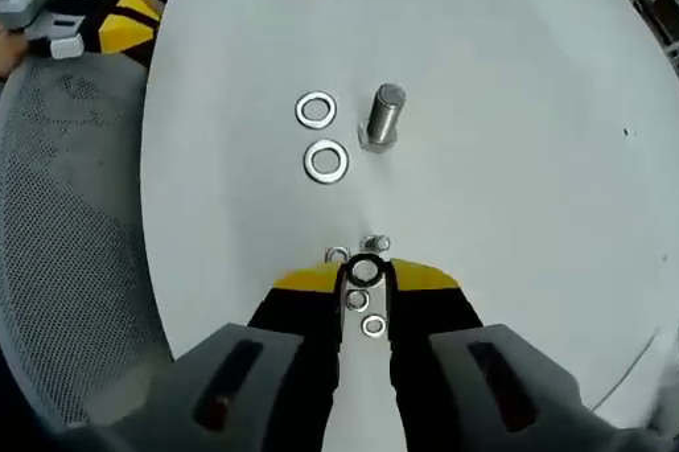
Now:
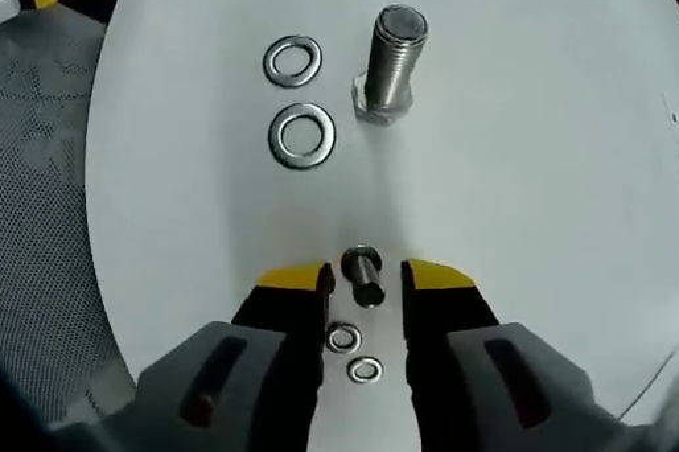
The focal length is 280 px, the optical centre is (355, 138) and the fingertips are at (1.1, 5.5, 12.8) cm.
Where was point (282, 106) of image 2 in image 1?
[310, 142]
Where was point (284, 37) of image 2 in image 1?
[307, 93]
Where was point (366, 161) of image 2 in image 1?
[370, 179]
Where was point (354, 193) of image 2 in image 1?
[362, 203]
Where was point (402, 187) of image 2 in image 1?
[393, 194]
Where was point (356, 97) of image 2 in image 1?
[361, 135]
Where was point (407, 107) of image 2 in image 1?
[394, 142]
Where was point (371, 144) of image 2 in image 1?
[373, 167]
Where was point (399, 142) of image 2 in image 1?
[390, 164]
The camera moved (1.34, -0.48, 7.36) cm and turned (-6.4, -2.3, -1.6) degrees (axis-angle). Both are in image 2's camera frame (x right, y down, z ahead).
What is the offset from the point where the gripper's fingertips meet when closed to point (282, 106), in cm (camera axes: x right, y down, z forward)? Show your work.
In image 1: (310, 142)
Lens distortion: small
Without the rotation = (310, 142) rotated by (6.4, 2.3, 1.6) degrees = (322, 110)
Shift in x = 322 - 282 = 40 px
Pixels from centre = 322 - 355 = -33 px
Depth = (focal length * move right - pixels from centre * move ahead) / shift = (280 * 1.34 - (-33) * 7.36) / 40 = (375.2 - (-242.88)) / 40 = 618.08 / 40 = 15.5 cm
Right of the camera: about -4.2 cm
Down from the camera: about -1.8 cm
Offset = (right, down, depth) - fingertips = (-4.2, -1.8, 15.5) - (1.1, 5.5, 12.8) = (-5.3, -7.3, 2.7) cm
Between the fingers? no
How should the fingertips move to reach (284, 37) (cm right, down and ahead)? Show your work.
In image 1: (307, 93)
Lens distortion: too large to triangulate
Depth: about 16.4 cm
Right of the camera: about -4.5 cm
Down from the camera: about -6.4 cm
Offset = (right, down, depth) - fingertips = (-4.5, -6.4, 16.4) - (1.1, 5.5, 12.8) = (-5.6, -11.9, 3.6) cm
Between the fingers? no
